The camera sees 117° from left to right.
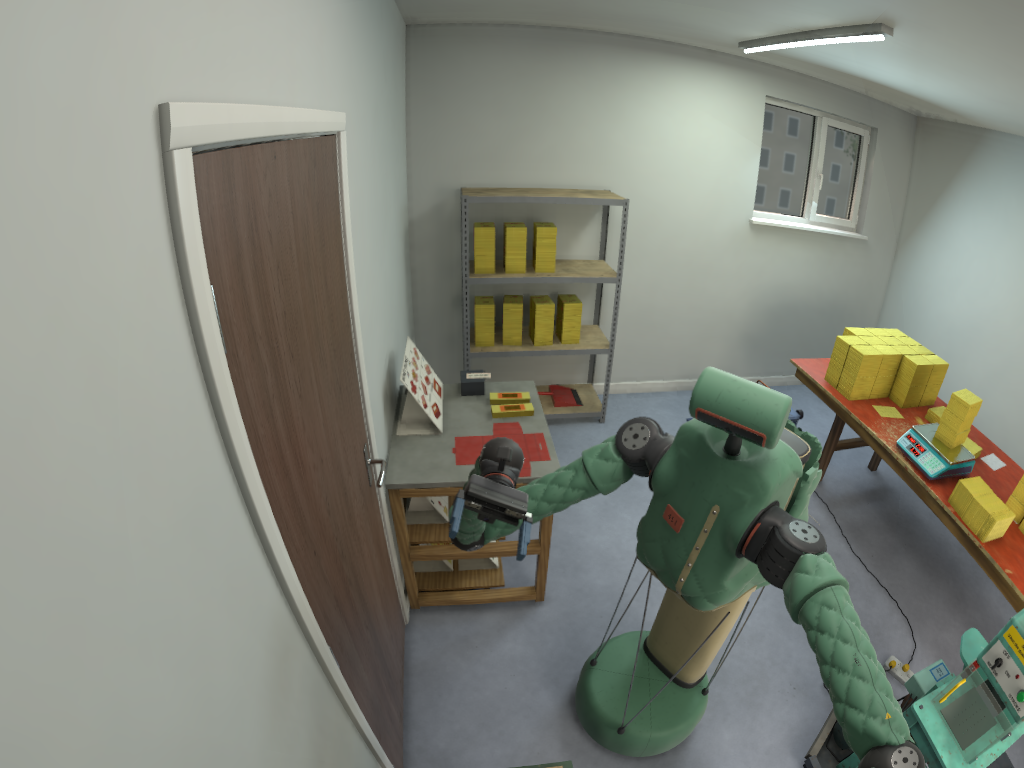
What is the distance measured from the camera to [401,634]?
1927mm

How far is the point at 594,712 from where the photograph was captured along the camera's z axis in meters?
1.55

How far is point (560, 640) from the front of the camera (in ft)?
6.68

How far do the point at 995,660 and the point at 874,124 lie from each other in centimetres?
405.8

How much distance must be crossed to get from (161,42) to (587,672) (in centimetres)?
208.7

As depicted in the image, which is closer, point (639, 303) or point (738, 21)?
point (738, 21)

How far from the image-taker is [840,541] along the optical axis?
246.7 cm

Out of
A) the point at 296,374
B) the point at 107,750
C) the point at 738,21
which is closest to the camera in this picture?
the point at 107,750

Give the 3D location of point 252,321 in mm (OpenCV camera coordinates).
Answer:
(-378, -91, 660)

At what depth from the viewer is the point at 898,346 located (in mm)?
2433

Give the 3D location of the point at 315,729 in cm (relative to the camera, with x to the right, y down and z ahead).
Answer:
(-35.4, 62.2, 70.5)

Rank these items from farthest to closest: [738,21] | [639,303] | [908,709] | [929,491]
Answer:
[639,303] > [738,21] > [929,491] > [908,709]

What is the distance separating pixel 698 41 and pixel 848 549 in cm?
329.7

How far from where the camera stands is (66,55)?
0.682 ft

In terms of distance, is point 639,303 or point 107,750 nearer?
point 107,750

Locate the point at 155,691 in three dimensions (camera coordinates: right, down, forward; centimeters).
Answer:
(-32.4, 27.9, 31.3)

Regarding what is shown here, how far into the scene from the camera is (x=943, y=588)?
6.611 feet

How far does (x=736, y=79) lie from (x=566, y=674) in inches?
148.56

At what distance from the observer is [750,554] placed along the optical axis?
977mm

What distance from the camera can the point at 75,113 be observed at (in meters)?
0.24

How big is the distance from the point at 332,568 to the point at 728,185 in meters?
3.51

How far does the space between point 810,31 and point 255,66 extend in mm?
2519

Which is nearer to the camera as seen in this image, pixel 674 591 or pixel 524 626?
pixel 674 591
